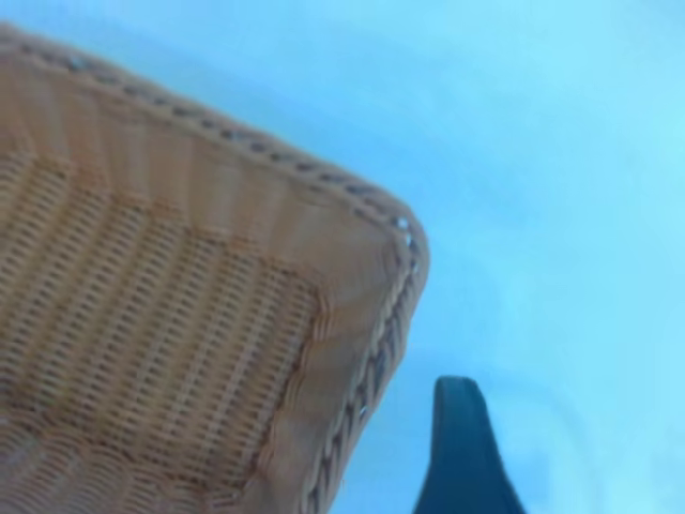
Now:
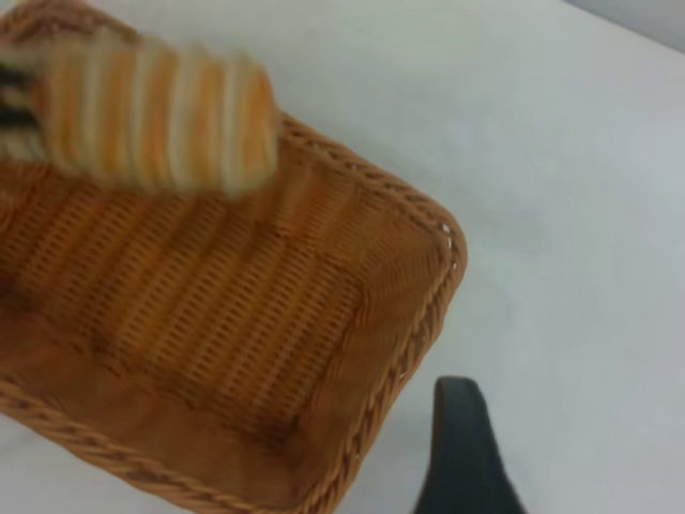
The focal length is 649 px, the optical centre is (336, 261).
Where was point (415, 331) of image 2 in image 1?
[374, 354]
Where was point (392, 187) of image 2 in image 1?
[331, 179]
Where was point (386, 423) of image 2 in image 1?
[362, 447]
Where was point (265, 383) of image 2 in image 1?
[214, 421]
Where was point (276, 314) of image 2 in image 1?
[219, 337]
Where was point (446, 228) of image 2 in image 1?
[403, 223]
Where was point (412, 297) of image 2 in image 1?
[369, 308]
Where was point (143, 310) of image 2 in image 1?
[61, 350]
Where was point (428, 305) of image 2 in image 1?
[387, 320]
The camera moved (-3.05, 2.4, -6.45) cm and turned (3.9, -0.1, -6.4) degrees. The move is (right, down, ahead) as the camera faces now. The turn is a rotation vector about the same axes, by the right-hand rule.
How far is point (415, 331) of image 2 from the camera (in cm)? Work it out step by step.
Same point in image 1: (374, 354)
Lens distortion: small
With the camera's turn undone = (374, 354) rotated by (-3.9, 0.1, 6.4) degrees = (362, 403)
Disparity in y = 403 − 331 = 72 px
Pixels from centre = 403 − 261 = 142 px
Depth = (focal length × move down − pixels from centre × move ahead) ÷ disparity = (649 × 2.4 − 142 × (-6.45)) ÷ 72 = (1557.6 − (-915.9)) ÷ 72 = 2473.5 ÷ 72 = 34.4 cm
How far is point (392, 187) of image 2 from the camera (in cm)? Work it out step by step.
Same point in image 1: (331, 179)
Lens distortion: small
With the camera's turn undone = (331, 179) rotated by (-3.9, 0.1, 6.4) degrees = (339, 223)
Disparity in x = 339 − 392 = -53 px
Pixels from centre = 339 − 336 = 3 px
Depth = (focal length × move right − pixels from centre × move ahead) ÷ disparity = (649 × (-3.05) − 3 × (-6.45)) ÷ (-53) = (-1979.45 − (-19.35)) ÷ (-53) = -1960.1 ÷ (-53) = 37.0 cm
